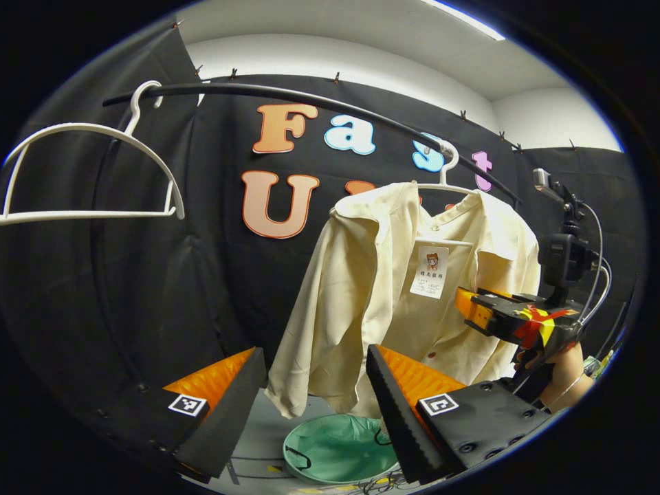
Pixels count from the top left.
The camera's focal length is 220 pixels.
Operator: How far into the scene is the spot at pixel 432,390, counting from the camera, in cm?
Robot: 7.6 centimetres
Operator: the spot at pixel 349,324 or the spot at pixel 303,216 nearer to camera
Robot: the spot at pixel 349,324
Operator: Depth reading at the spot at pixel 196,108, in cm?
Robot: 66.8 centimetres
Operator: Say the depth of the spot at pixel 448,287. In cm, please.
Robot: 31.2 centimetres
Operator: distance from camera to the spot at pixel 247,222, in cm?
Robot: 86.8 centimetres
Operator: How far is the spot at pixel 417,221 from where the picture was taken, in cm?
Robot: 32.7 centimetres
